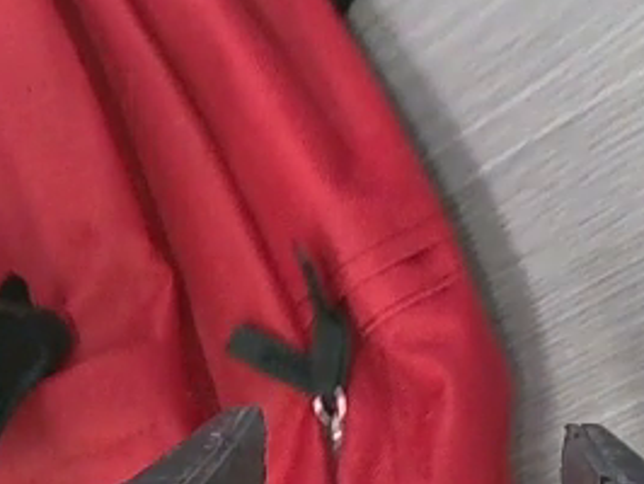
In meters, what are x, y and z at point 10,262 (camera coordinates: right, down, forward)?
(-0.087, 0.006, 0.279)

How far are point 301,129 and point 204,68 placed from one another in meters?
0.04

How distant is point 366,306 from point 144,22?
4.36 inches

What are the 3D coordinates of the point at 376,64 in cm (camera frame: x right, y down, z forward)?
(1.9, -5.9, 32.1)

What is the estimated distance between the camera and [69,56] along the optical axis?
28.9 centimetres

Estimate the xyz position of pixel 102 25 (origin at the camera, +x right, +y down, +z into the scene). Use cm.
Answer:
(-6.4, -6.3, 29.4)

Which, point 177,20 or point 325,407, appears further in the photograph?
point 177,20

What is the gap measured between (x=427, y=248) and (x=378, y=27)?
0.332 feet

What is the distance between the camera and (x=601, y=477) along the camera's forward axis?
11.1 centimetres

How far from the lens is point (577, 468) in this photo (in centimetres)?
12.8

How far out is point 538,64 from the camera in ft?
0.93

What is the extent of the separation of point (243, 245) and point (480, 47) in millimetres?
98

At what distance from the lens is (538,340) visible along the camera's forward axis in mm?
274

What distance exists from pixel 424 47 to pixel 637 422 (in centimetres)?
13.7

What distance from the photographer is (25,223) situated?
0.908 ft

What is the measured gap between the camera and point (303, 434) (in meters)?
0.26

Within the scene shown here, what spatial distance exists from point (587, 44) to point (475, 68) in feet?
0.12

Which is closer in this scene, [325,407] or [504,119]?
[325,407]

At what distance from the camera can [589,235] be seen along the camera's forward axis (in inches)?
10.53

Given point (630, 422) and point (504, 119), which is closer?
point (630, 422)

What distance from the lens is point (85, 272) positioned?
0.875 feet
